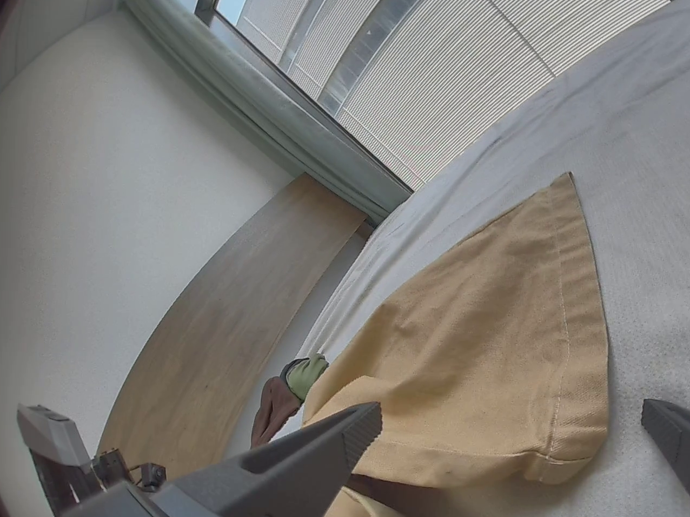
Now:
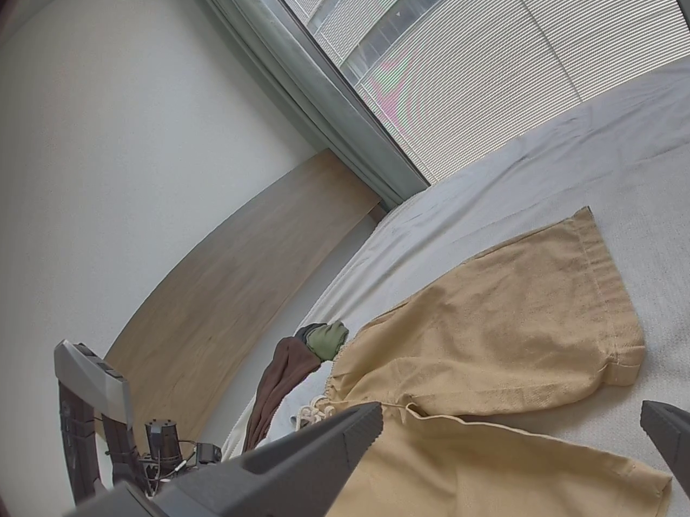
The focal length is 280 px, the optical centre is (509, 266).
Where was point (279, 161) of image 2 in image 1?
[256, 194]
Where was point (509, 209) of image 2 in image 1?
[480, 197]
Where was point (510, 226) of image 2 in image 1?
[479, 215]
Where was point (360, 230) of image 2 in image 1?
[348, 251]
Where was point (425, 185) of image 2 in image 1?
[409, 193]
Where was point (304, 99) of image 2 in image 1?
[273, 126]
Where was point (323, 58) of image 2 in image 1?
[290, 85]
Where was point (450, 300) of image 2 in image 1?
[407, 319]
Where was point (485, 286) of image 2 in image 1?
[443, 296]
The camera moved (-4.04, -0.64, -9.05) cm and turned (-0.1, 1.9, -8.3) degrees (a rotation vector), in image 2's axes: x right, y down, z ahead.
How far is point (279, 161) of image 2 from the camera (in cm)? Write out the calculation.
Match in image 1: (256, 194)
Lens distortion: too large to triangulate
Estimated depth ≈ 102.2 cm
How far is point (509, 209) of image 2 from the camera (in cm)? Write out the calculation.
Match in image 1: (480, 197)
Lens distortion: small
With the camera's turn undone = (480, 197) rotated by (0.1, -1.9, 8.3) degrees = (481, 192)
Disparity in x = 481 - 509 = -28 px
Pixels from centre = 481 - 509 = -28 px
Depth = (focal length · move right - pixels from centre · move ahead) / disparity = (280 · (-4.04) - (-28) · (-9.05)) / (-28) = (-1131.2 - 253.4) / (-28) = -1384.6 / (-28) = 49.4 cm
